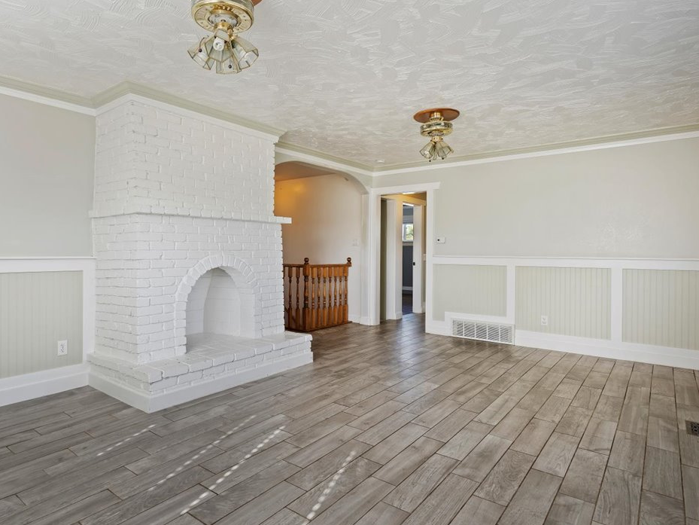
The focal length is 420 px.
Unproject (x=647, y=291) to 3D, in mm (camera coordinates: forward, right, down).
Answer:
(4774, 3202, 301)

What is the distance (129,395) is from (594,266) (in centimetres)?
500

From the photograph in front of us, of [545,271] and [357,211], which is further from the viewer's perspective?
[357,211]

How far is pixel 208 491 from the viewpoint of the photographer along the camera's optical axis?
2.07 metres

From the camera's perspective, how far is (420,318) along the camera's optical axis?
7.41m

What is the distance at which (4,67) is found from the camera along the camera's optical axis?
2738 millimetres

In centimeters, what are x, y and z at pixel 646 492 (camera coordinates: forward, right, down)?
(225, 149, 116)

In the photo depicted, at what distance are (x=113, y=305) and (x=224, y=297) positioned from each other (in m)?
1.24

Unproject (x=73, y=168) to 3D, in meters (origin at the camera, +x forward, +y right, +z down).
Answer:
(3.41, -2.40, -0.82)

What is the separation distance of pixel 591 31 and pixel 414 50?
1004 millimetres

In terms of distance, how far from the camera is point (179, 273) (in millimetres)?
3501

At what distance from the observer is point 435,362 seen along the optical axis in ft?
15.1

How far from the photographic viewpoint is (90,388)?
11.4 feet

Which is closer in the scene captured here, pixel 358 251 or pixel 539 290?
pixel 539 290

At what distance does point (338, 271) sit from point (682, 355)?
13.9 feet

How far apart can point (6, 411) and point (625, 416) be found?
180 inches

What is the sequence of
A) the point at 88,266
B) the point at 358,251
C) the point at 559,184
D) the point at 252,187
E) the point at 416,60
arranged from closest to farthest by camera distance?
the point at 416,60 < the point at 88,266 < the point at 252,187 < the point at 559,184 < the point at 358,251

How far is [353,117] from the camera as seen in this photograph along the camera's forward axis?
3966 mm

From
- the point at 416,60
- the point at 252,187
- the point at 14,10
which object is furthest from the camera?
the point at 252,187

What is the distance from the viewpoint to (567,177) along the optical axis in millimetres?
5168

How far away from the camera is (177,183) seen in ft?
11.5

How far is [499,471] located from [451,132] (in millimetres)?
3186

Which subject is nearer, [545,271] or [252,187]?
[252,187]
